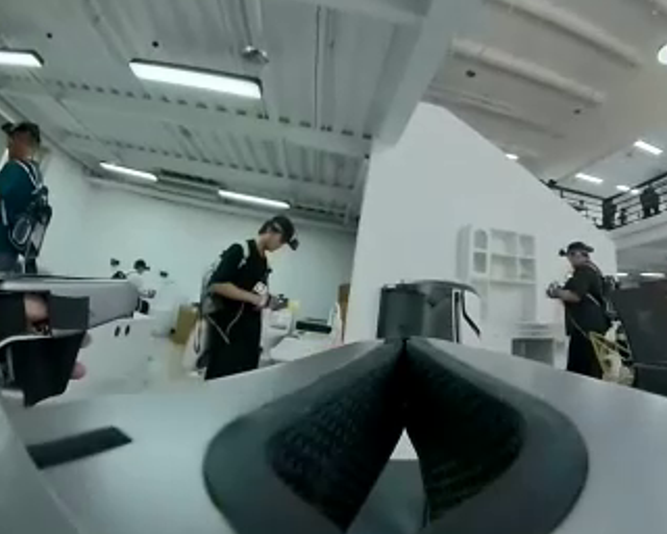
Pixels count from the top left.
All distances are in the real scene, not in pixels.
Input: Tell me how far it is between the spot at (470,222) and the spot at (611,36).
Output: My estimate is 5037 mm.
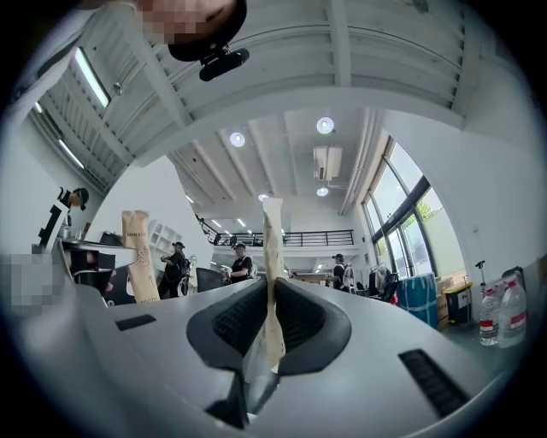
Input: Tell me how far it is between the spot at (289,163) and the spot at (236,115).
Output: My estimate is 4843 mm.
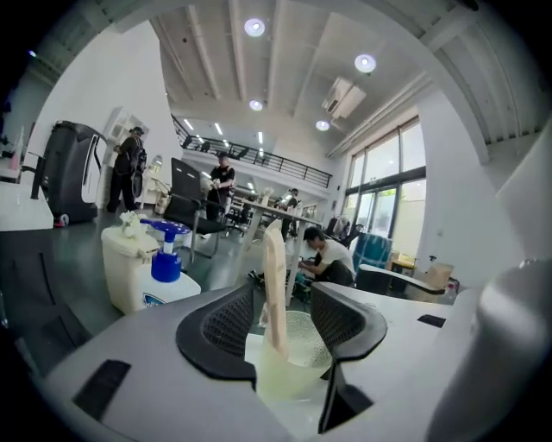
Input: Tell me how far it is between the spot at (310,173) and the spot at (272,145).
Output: My estimate is 2380 mm.
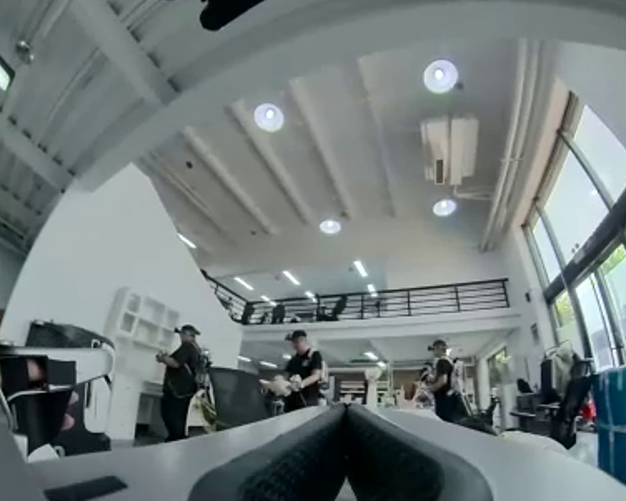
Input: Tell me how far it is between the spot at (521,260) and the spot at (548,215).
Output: My estimate is 1187 mm.
